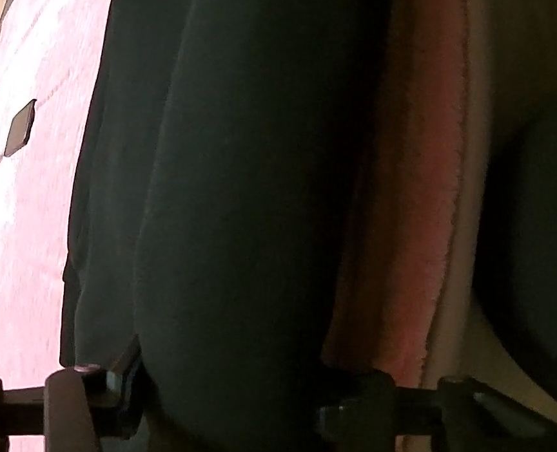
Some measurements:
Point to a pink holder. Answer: I don't see a pink holder.
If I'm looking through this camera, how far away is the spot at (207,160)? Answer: 10.5cm
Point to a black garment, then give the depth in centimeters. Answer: (262,144), 10.2cm
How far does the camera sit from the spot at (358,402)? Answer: 8.9cm
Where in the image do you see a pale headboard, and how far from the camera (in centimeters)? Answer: I can't find the pale headboard in this picture.
